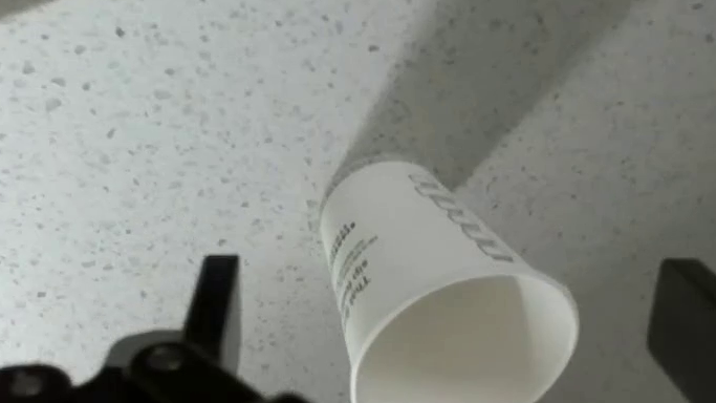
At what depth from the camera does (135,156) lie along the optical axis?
28.3 centimetres

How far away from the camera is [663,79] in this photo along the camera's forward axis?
34.3 centimetres

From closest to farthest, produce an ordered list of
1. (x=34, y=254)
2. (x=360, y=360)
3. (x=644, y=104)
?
(x=360, y=360), (x=34, y=254), (x=644, y=104)

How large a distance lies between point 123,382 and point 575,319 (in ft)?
0.60

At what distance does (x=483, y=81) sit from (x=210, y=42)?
0.370 ft

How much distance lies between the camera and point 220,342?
0.12 meters

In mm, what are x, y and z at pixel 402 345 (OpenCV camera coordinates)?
(16, 53, 286)

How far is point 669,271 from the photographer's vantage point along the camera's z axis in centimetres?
15.8

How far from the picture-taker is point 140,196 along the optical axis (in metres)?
0.29

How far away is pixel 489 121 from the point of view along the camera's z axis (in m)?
0.33

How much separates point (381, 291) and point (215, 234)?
0.10m

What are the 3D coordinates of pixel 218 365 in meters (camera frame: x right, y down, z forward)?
(-0.021, 0.024, 0.113)

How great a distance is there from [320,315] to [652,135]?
6.78 inches

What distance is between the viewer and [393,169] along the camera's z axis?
307 mm

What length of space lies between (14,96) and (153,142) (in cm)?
5.1

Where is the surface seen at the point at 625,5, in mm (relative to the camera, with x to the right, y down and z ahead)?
(106, -78, 316)

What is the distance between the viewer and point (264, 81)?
284 mm

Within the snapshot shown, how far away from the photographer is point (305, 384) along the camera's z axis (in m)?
0.38

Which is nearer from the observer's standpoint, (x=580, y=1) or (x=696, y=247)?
(x=580, y=1)

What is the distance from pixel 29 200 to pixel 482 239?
0.17m

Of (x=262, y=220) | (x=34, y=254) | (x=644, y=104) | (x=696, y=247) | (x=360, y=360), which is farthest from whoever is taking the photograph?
(x=696, y=247)

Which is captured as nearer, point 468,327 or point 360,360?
point 360,360
